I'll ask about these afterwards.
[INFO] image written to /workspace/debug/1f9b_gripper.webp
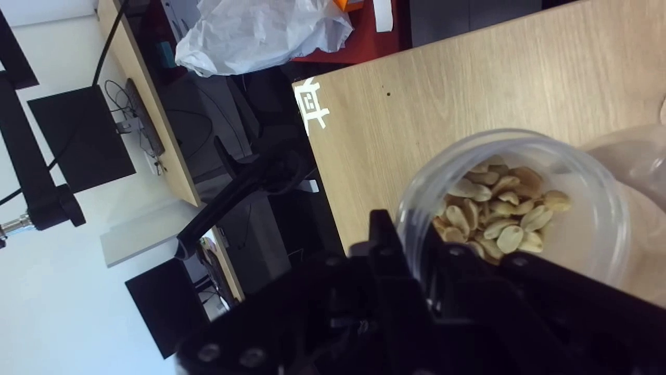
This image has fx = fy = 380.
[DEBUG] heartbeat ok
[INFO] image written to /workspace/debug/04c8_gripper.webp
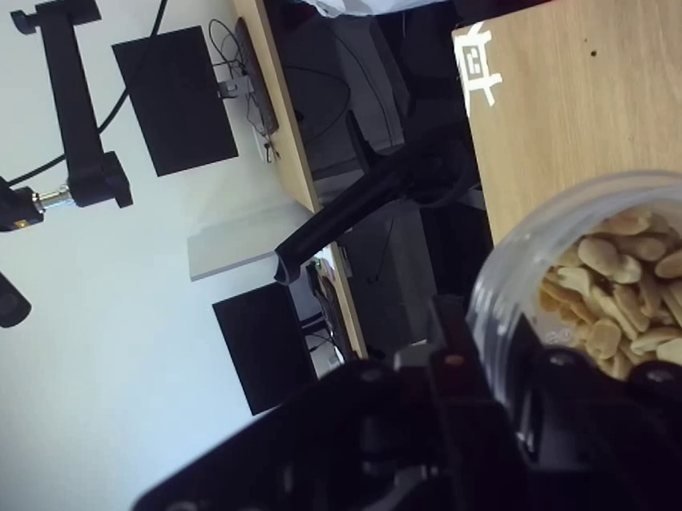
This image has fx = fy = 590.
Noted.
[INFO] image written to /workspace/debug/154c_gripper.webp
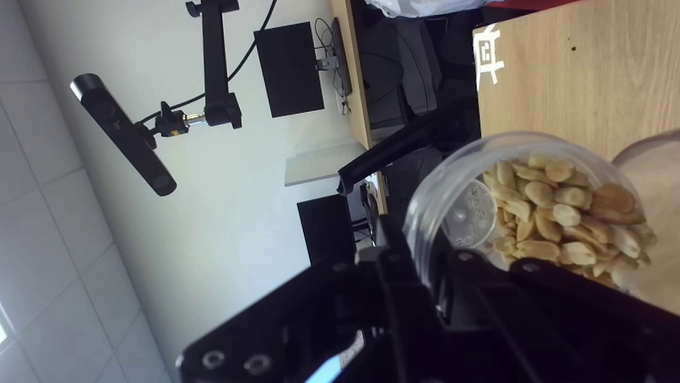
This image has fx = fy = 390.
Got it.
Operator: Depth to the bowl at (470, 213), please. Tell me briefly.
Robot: About 0.19 m from the camera.
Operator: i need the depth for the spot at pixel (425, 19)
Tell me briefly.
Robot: 1.55 m or so.
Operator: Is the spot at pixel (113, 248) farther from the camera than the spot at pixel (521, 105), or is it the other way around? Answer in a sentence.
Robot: It would be the spot at pixel (113, 248).
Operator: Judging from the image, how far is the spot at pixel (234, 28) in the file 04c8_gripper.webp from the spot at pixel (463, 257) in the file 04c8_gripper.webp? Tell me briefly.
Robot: Roughly 1.75 m in a straight line.
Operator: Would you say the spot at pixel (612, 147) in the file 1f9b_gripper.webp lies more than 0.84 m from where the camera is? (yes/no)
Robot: No.
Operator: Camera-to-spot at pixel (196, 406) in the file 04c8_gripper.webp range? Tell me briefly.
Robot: 3.16 m or so.
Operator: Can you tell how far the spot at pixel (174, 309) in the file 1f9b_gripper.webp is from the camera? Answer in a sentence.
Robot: I'd say 2.82 m.
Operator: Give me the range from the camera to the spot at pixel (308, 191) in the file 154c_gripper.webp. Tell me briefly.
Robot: Roughly 3.07 m from the viewpoint.
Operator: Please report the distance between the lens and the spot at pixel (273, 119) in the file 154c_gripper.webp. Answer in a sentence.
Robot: The camera is 2.88 m from the spot at pixel (273, 119) in the file 154c_gripper.webp.
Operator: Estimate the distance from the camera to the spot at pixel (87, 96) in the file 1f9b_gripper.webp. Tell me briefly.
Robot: Approximately 2.13 m.
